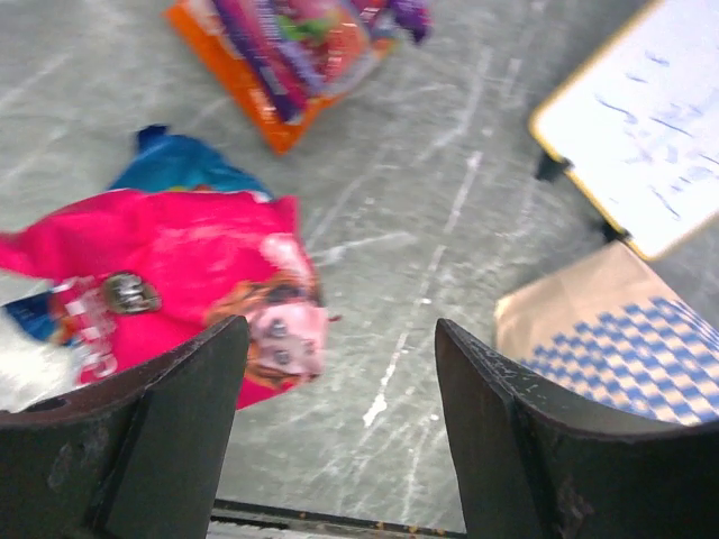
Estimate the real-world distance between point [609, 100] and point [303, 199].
It comes to 0.343 meters.

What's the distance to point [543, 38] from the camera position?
0.500 meters, roughly.

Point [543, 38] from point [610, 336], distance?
Approximately 0.342 meters.

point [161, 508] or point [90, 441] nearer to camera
Point [90, 441] is nearer the lens.

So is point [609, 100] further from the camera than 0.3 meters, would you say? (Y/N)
Y

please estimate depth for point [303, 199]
About 0.410 meters from the camera.

